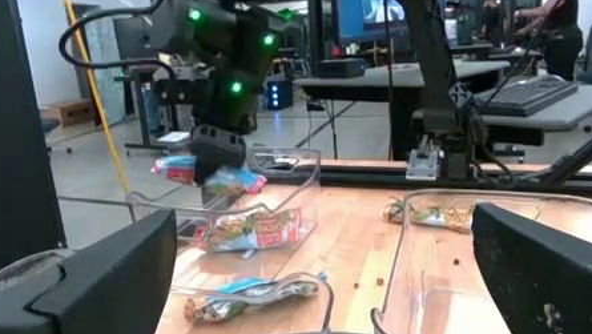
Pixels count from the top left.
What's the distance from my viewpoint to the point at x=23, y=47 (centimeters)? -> 210.2 cm
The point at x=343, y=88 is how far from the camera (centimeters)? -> 122.7 cm
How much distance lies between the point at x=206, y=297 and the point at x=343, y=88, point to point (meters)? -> 0.890 m
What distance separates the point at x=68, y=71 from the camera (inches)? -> 205.2 in
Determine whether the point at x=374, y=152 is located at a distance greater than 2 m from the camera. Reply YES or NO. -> YES
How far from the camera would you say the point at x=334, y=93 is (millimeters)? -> 1254 mm
